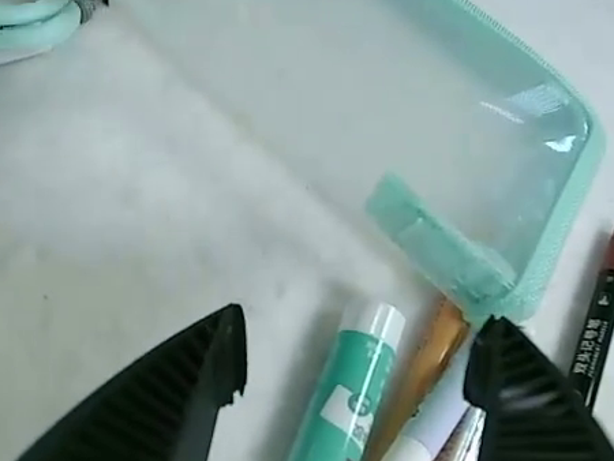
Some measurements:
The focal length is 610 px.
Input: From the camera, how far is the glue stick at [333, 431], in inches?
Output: Estimated at 6.9 in.
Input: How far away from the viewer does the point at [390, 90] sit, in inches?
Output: Depth: 10.0 in.
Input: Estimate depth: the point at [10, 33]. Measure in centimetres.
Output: The depth is 19.9 cm.
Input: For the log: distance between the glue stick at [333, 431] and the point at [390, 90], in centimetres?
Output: My estimate is 14.2 cm.
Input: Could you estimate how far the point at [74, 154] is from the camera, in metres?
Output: Estimated at 0.201 m.
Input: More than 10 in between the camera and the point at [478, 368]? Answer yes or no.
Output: no
